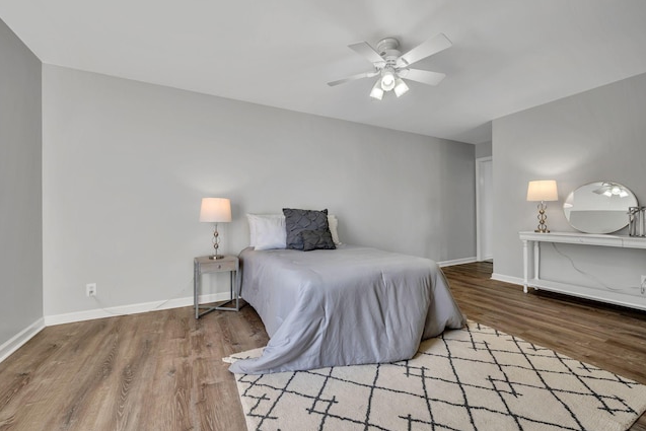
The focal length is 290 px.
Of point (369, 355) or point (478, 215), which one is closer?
point (369, 355)

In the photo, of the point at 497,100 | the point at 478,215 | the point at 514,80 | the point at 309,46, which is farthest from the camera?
the point at 478,215

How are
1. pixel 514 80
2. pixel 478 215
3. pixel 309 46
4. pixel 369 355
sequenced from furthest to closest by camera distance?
pixel 478 215, pixel 514 80, pixel 309 46, pixel 369 355

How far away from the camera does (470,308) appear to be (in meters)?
3.04

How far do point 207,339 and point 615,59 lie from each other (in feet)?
14.2

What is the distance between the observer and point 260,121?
11.8 ft

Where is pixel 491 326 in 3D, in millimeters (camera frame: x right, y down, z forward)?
(1499, 985, 2574)

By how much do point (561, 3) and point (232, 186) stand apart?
3222mm

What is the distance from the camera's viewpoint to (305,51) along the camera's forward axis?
2440 millimetres

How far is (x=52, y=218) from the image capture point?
8.64ft

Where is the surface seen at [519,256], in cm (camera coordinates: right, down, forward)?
(274, 57, 403)

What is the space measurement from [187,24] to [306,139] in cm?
200

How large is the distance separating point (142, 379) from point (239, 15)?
2458 millimetres

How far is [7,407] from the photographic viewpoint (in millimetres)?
1498

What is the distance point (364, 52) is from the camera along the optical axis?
2.05 m

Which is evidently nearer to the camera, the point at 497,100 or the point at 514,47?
the point at 514,47

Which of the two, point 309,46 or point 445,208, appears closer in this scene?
point 309,46

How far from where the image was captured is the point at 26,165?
7.79 feet

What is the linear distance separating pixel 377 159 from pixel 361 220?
1.02 meters

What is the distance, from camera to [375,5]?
191cm

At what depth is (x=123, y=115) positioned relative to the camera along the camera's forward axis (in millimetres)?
2909

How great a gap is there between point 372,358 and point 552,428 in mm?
926

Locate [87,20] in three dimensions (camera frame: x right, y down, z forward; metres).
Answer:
(-1.69, -1.40, 2.08)
